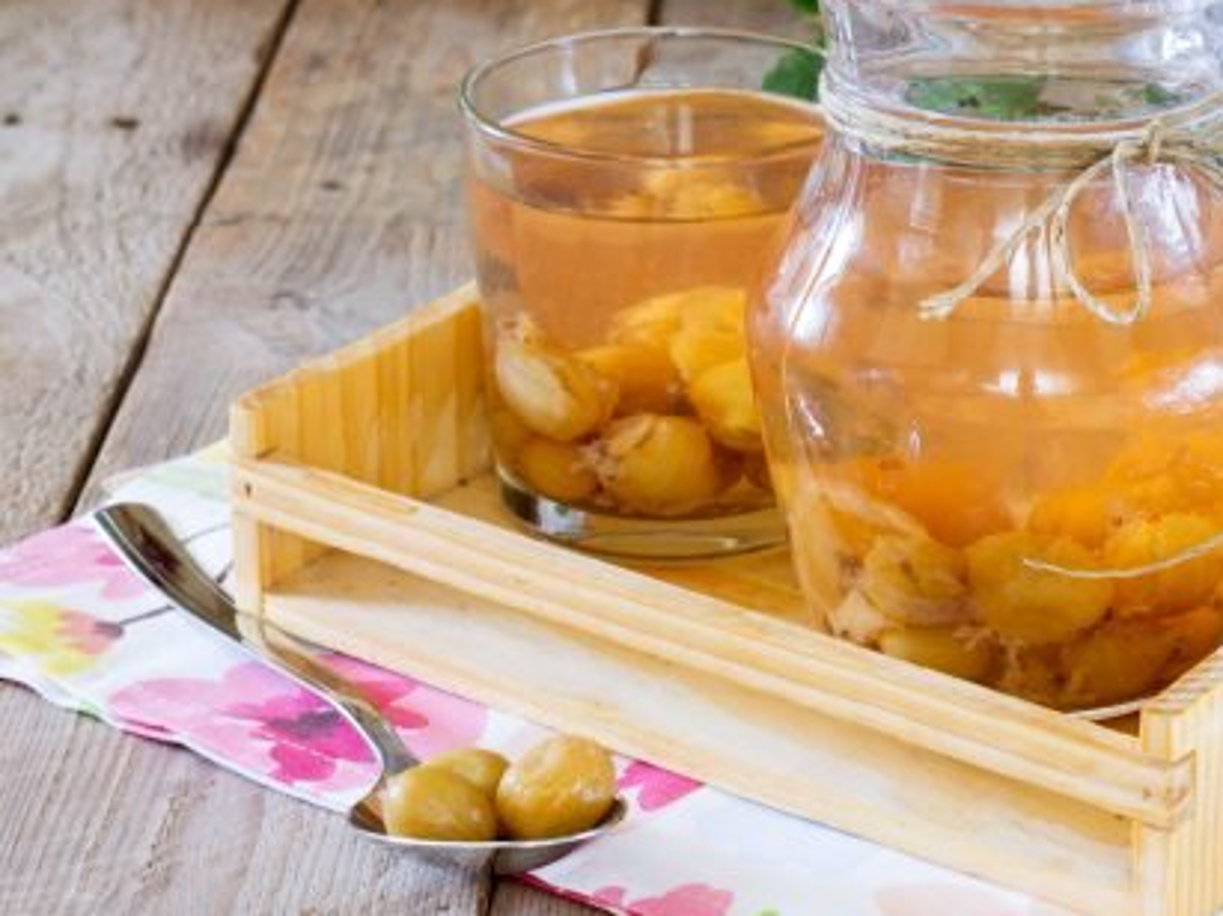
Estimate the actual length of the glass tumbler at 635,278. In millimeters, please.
approximately 117 millimeters
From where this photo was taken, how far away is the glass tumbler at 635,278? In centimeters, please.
approximately 105.4 centimeters
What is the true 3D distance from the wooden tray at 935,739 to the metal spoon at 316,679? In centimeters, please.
approximately 15.7 centimeters
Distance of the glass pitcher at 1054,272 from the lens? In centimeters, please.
approximately 95.5 centimeters
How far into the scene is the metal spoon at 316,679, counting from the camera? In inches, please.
approximately 40.6 inches
